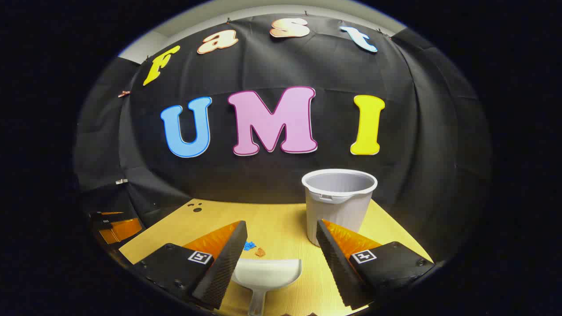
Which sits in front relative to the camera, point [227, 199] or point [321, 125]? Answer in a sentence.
In the comparison between point [227, 199] and point [321, 125], the closer to the camera is point [321, 125].
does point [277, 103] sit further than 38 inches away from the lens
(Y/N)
N.
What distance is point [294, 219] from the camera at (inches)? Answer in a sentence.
Point [294, 219] is at a depth of 21.6 inches.
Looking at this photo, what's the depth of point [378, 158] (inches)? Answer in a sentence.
In this image, the depth of point [378, 158] is roughly 22.7 inches.
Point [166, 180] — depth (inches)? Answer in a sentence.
The z-distance from the camera to point [166, 180] is 23.6 inches.
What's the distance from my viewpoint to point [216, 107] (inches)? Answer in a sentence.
The z-distance from the camera to point [216, 107] is 20.1 inches.
